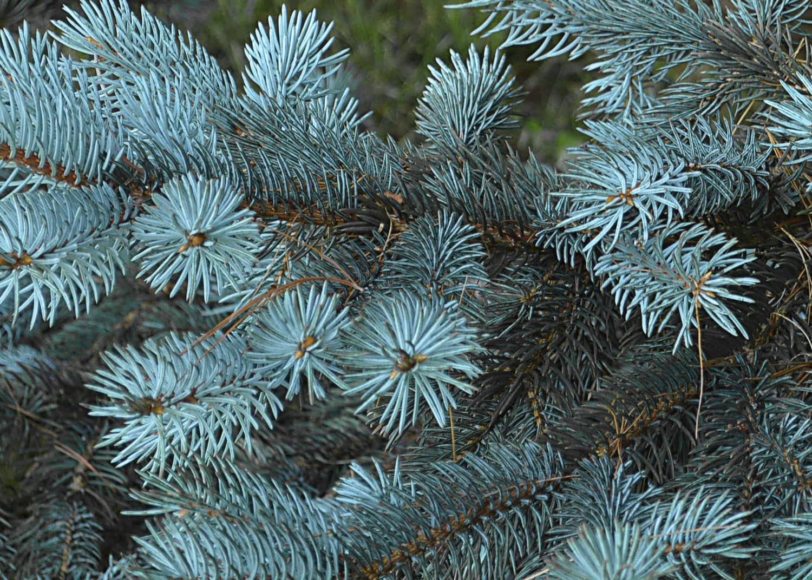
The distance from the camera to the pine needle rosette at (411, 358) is 342 mm.
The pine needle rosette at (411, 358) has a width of 46 mm.
